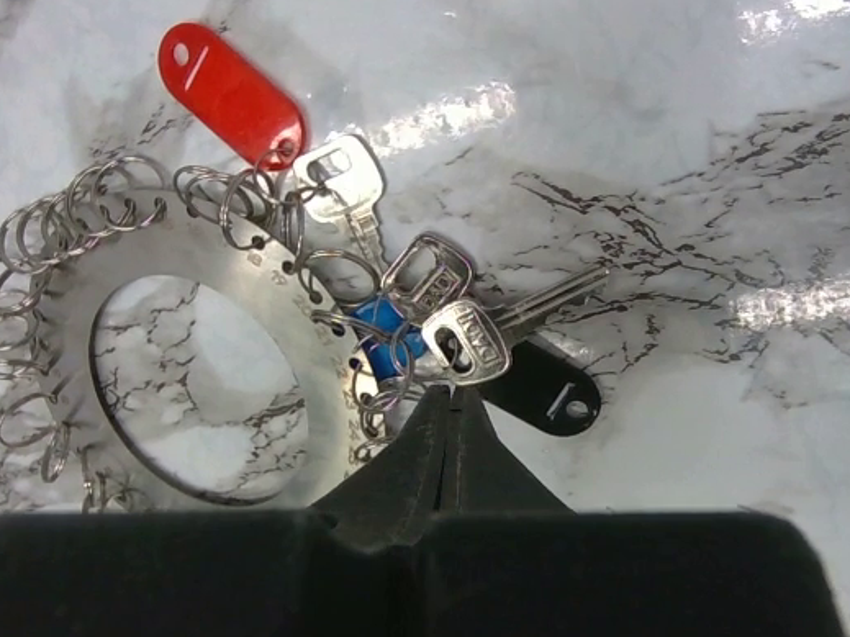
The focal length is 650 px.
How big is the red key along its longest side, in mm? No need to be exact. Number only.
49

